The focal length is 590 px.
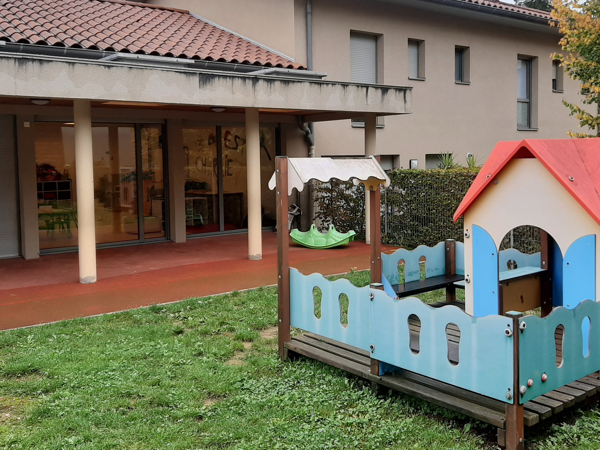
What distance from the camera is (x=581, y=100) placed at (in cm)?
1993

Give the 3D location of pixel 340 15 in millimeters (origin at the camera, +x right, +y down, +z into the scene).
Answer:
(965, -5034, 13936)

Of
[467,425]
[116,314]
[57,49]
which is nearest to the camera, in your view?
[467,425]

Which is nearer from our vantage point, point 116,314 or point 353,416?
point 353,416

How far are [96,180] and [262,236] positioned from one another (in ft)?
12.8

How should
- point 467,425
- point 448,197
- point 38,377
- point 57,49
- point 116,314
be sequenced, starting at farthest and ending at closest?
point 448,197
point 57,49
point 116,314
point 38,377
point 467,425

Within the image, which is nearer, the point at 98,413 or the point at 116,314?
the point at 98,413

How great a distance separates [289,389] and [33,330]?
3.48m

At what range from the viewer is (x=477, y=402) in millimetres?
4225

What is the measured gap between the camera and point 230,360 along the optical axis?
5.97 m

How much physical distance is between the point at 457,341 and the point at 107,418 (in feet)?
9.34

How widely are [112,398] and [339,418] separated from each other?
1.89 metres

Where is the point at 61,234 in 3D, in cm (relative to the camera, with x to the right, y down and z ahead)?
(-493, 19, 1245)

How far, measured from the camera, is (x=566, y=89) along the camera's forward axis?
64.6 feet

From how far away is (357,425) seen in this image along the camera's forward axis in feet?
14.5

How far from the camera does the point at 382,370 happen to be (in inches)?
191

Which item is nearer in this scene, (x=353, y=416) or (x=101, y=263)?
(x=353, y=416)

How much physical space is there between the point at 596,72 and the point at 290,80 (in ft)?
20.1

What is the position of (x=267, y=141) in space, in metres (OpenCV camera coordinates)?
(-0.80, -2.09, 14.72)

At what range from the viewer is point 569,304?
490 centimetres

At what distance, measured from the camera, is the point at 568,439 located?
4.10m

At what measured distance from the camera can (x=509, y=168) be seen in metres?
5.10

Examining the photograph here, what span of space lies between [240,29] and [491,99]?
25.9 ft
